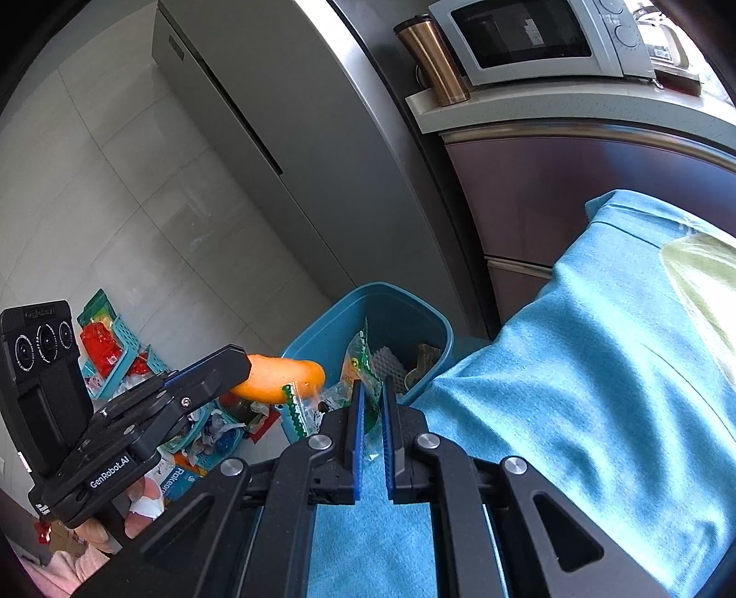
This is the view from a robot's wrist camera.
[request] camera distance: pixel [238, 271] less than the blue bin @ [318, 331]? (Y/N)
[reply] N
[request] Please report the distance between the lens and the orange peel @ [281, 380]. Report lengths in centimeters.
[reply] The camera is 14.9 centimeters from the orange peel @ [281, 380].
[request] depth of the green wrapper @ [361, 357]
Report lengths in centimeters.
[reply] Around 14.2 centimeters.
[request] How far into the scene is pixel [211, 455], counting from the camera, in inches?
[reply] It's roughly 43.5 inches from the lens.
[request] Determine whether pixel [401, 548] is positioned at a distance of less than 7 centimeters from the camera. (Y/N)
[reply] N
